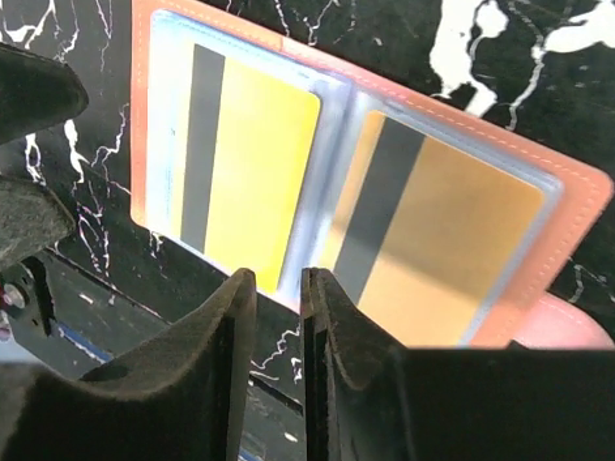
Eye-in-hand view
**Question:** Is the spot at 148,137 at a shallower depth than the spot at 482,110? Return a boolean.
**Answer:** False

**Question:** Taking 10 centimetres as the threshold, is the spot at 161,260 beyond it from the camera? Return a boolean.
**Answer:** True

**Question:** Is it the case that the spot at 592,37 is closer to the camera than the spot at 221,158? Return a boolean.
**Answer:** True

